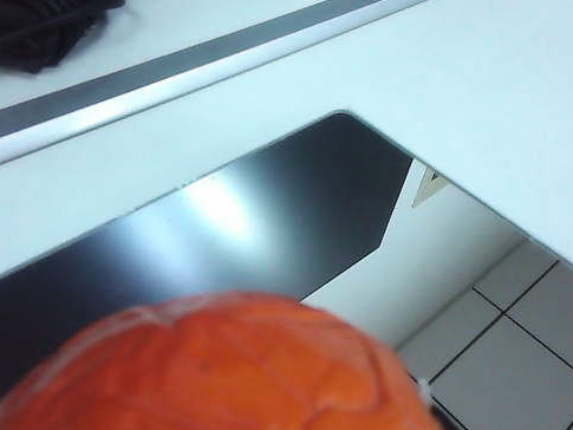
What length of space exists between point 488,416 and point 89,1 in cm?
22.3

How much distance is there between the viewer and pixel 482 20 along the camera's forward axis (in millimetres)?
289

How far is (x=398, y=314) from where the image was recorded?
6.18 inches

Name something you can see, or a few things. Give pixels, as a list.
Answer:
- orange (217, 404)
- dark mirror glass (251, 229)

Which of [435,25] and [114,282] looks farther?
[435,25]

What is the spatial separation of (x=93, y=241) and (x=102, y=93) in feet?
0.238

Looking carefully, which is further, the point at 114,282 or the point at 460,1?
the point at 460,1

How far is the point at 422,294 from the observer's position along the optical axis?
0.163 metres

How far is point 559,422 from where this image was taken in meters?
0.140

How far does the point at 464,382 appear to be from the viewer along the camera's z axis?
0.144 m

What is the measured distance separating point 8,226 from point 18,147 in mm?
36

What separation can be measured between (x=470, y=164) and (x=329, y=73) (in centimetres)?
7.8

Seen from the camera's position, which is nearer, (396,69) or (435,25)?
(396,69)

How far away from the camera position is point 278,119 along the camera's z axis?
8.60 inches

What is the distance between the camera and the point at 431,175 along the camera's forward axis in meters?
0.199

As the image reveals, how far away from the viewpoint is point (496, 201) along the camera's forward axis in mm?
195

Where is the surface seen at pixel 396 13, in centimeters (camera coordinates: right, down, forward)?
(5.9, -10.8, 28.8)

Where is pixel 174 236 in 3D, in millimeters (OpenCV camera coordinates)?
(-36, 7, 170)
